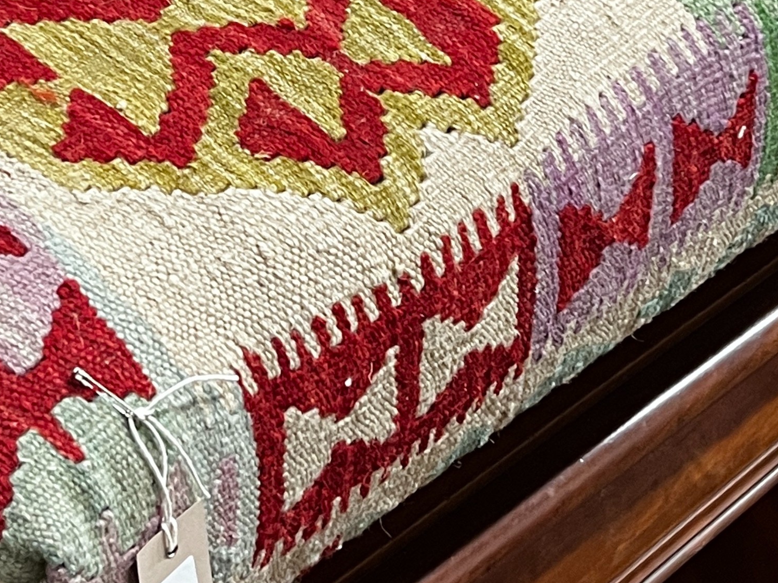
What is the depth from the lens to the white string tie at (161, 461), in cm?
48.0
